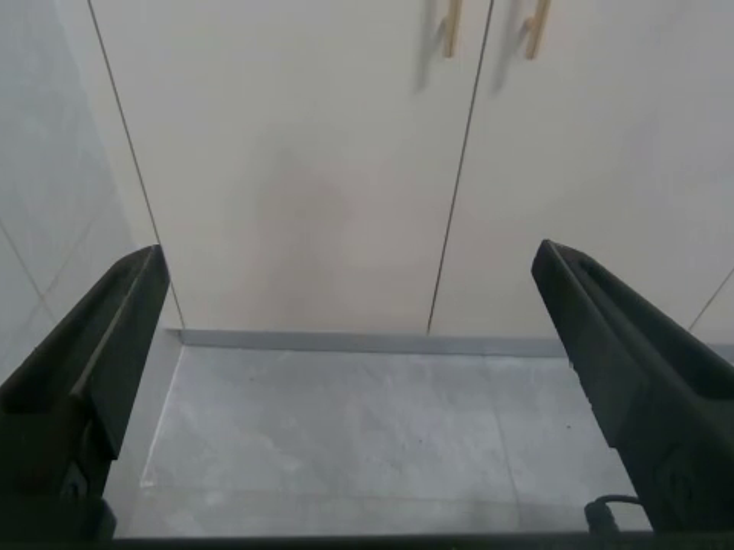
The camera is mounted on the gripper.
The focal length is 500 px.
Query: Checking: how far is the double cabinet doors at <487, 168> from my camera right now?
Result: 0.551 m
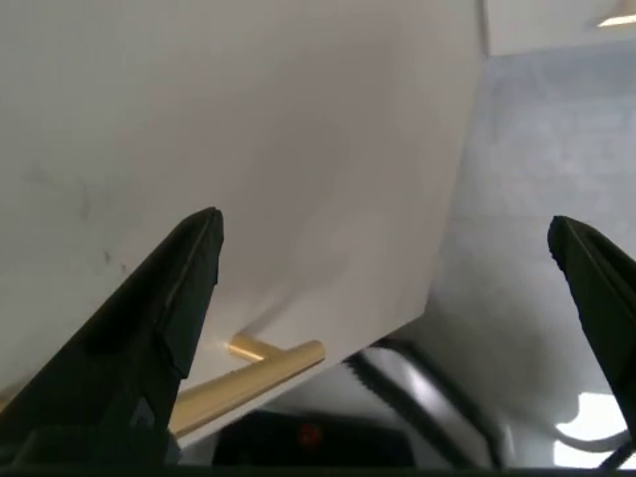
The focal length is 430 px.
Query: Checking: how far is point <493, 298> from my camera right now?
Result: 0.674 m
